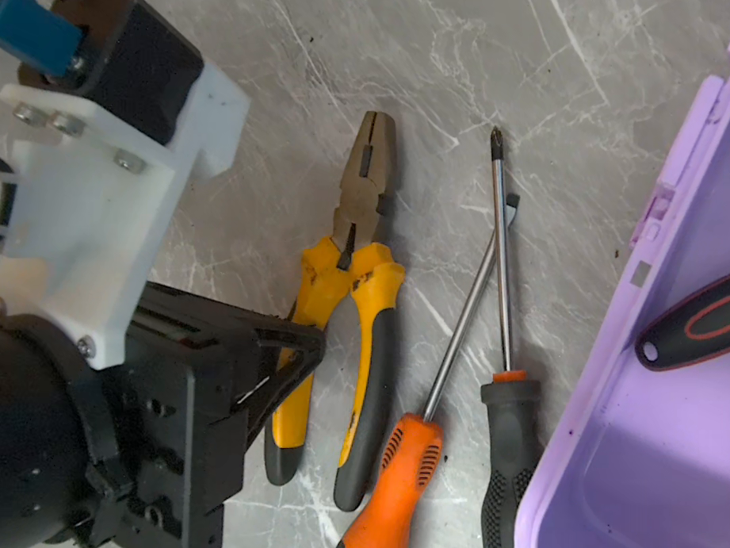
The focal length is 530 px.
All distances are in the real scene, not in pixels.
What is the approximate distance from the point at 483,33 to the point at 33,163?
7.04 inches

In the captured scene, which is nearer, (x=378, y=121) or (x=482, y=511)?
(x=482, y=511)

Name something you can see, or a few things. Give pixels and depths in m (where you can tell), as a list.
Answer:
- black screwdriver (513, 505)
- orange screwdriver (394, 505): 0.220 m

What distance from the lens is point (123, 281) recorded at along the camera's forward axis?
170 millimetres

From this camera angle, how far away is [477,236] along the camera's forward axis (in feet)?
0.781

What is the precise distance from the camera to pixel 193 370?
16.1 cm

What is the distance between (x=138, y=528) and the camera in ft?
0.591

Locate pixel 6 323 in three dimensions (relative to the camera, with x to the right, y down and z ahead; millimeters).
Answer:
(-95, 14, 179)

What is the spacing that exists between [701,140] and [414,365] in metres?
0.150

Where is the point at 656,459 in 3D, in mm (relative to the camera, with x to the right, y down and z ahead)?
(114, 68, 186)

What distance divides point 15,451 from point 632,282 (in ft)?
0.532

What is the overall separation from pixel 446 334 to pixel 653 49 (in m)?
0.147

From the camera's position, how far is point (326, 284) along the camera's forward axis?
0.250 meters

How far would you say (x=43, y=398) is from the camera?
162 mm

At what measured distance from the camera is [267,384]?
0.236 metres

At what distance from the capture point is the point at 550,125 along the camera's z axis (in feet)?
0.751

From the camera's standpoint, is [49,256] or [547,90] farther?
[547,90]

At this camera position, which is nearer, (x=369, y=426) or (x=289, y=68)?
(x=369, y=426)
